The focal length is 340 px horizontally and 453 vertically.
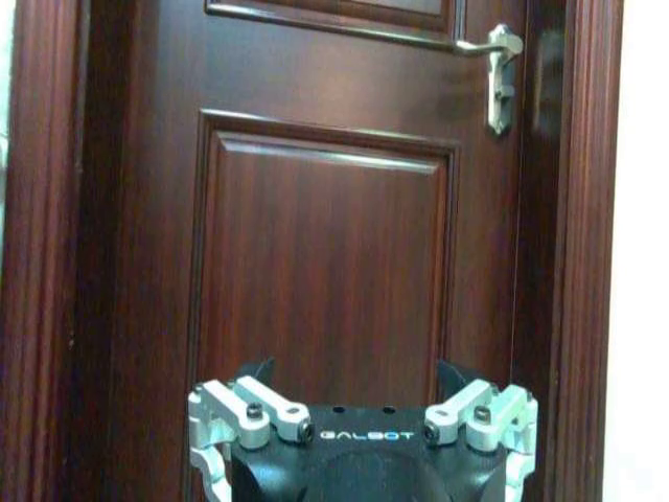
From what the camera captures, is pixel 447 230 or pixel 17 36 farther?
pixel 447 230

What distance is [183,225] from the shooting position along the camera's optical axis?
54.9 cm

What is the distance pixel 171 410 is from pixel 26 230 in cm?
27.2

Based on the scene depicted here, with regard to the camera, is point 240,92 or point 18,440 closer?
point 18,440

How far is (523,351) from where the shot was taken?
22.69 inches

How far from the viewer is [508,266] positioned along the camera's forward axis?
0.613 m

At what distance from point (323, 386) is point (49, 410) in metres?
0.373

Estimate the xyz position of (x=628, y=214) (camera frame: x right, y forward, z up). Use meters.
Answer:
(0.425, 0.492, 0.042)

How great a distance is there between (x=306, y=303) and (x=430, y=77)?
367 millimetres

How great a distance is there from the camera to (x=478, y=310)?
607 millimetres

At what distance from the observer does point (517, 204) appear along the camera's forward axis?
24.15 inches

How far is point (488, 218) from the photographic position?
2.003 feet

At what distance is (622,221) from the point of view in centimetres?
49.2

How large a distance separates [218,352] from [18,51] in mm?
394

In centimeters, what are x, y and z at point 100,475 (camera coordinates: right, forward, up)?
(-36.5, 51.9, -25.6)

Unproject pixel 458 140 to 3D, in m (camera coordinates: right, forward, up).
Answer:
(0.214, 0.604, 0.151)

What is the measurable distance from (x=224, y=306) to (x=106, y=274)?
17.4 centimetres

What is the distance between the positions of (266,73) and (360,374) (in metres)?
0.413

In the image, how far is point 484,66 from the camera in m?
0.610

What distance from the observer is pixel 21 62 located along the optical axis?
1.396 feet
